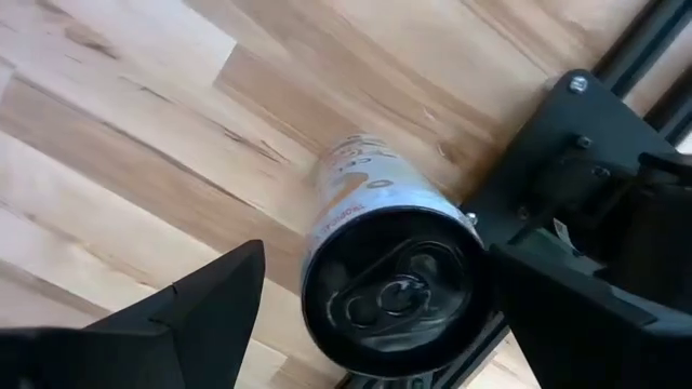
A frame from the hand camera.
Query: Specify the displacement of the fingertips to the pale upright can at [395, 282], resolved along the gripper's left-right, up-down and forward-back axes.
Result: right 0.2 cm, down 0.4 cm, back 1.0 cm
